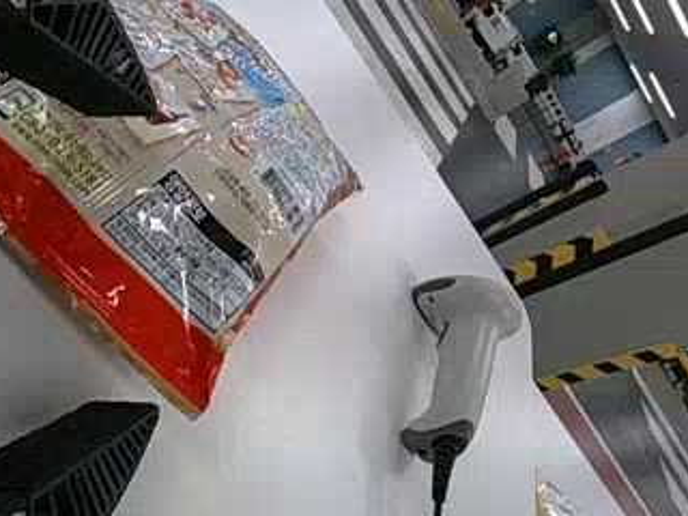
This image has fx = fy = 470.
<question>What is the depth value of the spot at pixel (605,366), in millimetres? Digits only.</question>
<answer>2358</answer>
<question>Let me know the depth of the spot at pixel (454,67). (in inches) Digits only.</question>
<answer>229.8</answer>
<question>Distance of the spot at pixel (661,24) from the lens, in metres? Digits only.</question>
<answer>7.648</answer>
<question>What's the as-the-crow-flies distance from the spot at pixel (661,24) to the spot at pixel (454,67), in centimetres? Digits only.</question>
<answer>443.6</answer>
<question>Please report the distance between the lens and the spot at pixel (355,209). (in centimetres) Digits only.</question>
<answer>41.3</answer>
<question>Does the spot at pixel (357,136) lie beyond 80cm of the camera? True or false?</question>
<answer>False.</answer>
